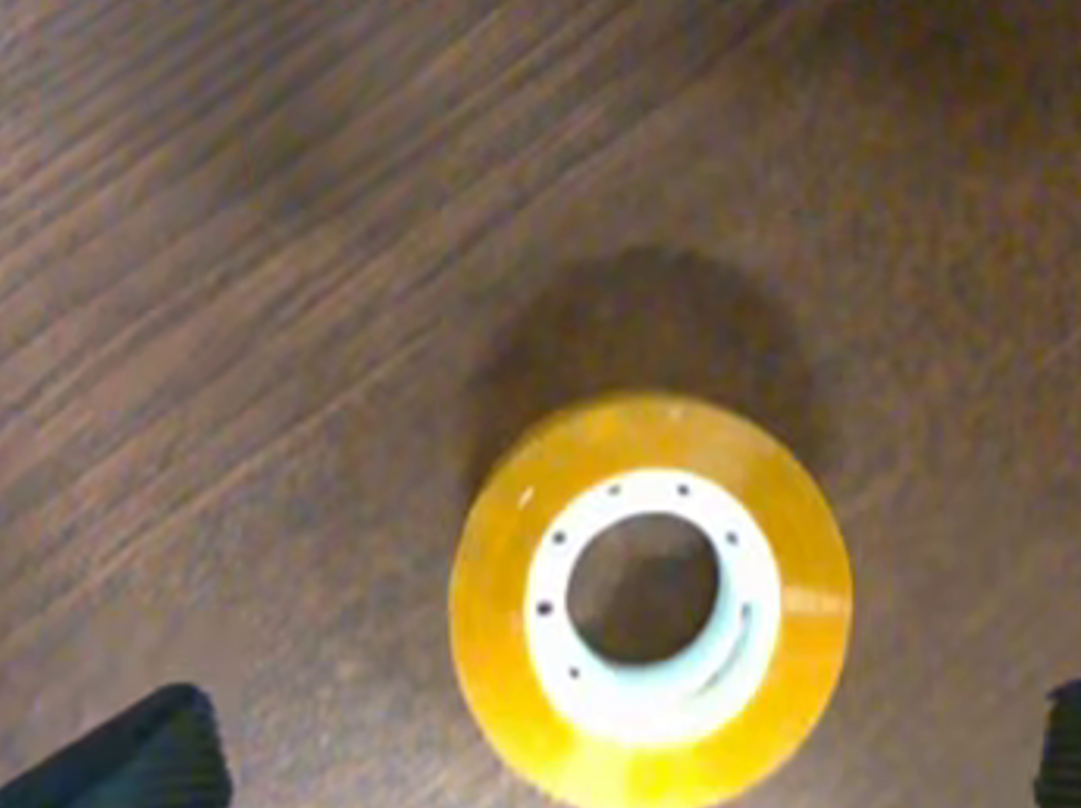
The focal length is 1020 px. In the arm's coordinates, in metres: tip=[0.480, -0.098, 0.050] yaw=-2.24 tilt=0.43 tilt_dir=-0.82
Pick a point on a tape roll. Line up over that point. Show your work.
Tape roll: pixel (653, 737)
Going straight down, the gripper lands at: (610, 583)
Error right in the picture ≈ 0.005 m
Error up in the picture ≈ -0.018 m
Picture right, in the arm's axes = (cos(yaw), sin(yaw)) = (cos(-2.24), sin(-2.24)) = (-0.620, -0.784)
Picture up, in the arm's axes = (-sin(yaw), cos(yaw)) = (0.784, -0.620)
Move = error right × picture right + error up × picture up = 0.005 × (-0.620, -0.784) + (-0.018) × (0.784, -0.620) = (-0.017, 0.007) m
Goal = tip + move = (0.480, -0.098) + (-0.017, 0.007) = (0.463, -0.091) m
Distance to move = √((-0.017)² + 0.007²) = 0.018 m
Lined up before moving (within 0.02 m)? 0.018 < 0.02, so yes
